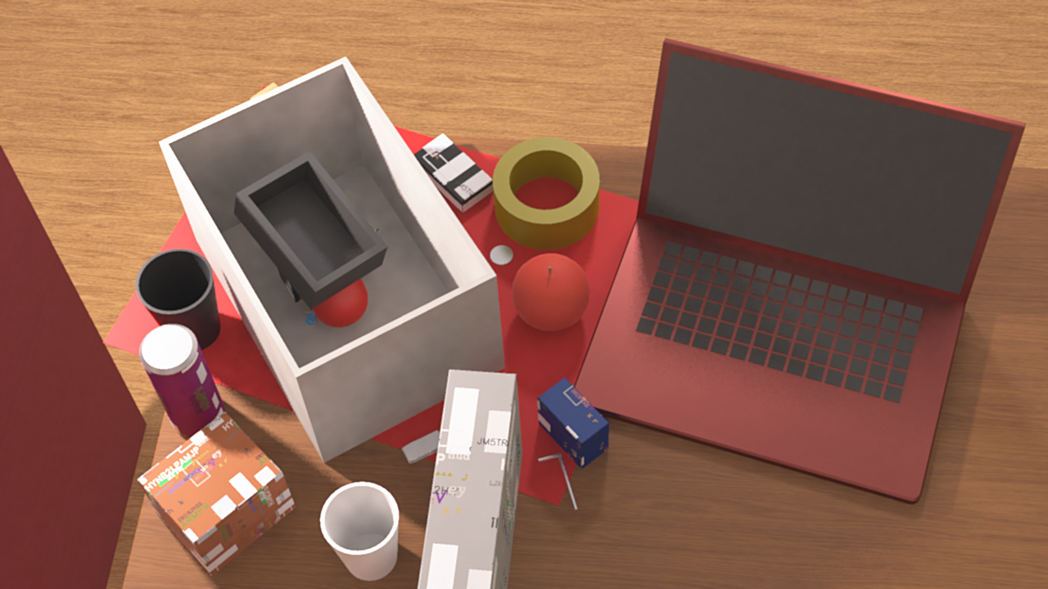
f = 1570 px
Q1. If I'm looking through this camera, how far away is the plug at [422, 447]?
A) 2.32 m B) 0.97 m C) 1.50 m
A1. C

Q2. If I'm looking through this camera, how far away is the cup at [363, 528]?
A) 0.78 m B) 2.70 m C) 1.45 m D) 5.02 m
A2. C

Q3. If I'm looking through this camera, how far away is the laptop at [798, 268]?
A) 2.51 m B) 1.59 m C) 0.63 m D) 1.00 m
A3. B

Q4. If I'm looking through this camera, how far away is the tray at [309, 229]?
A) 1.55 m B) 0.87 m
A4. A

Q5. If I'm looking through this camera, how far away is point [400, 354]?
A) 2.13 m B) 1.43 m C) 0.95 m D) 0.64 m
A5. B

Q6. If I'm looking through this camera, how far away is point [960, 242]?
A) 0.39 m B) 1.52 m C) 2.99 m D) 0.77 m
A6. B

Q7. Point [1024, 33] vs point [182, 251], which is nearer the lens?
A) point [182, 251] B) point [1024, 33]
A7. A

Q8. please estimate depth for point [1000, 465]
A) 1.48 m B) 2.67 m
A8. A

